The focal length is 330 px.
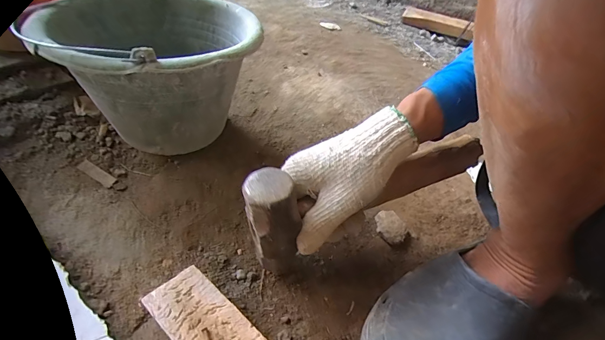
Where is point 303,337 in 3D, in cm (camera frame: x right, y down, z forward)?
(0.1, 16.4, 32.2)

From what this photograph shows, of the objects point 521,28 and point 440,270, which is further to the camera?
point 440,270

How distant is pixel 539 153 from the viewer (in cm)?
19.3

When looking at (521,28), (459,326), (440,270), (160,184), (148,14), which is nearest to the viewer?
(521,28)

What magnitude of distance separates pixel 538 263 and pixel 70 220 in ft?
1.603

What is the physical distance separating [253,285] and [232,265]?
0.110ft

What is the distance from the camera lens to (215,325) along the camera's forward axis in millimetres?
289

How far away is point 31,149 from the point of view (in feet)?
1.489

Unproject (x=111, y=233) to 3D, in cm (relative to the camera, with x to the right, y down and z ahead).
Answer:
(-22.1, 7.3, 37.8)

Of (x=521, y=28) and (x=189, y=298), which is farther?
(x=189, y=298)

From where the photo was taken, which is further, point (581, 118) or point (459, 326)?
point (459, 326)

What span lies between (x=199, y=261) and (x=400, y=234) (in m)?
0.244

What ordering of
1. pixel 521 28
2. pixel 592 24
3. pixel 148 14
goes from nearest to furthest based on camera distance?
1. pixel 592 24
2. pixel 521 28
3. pixel 148 14

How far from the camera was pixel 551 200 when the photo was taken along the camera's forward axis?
22.9 centimetres

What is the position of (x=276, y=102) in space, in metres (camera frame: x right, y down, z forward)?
(-0.047, -0.124, 0.600)

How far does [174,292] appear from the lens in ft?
1.008

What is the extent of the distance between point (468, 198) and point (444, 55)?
675mm

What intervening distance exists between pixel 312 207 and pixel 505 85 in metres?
0.183

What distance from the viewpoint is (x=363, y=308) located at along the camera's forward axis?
0.350 metres

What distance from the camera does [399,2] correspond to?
1221 mm

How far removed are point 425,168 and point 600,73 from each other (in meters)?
0.225

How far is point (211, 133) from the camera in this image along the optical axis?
473 mm

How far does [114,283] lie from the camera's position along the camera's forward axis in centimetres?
33.8
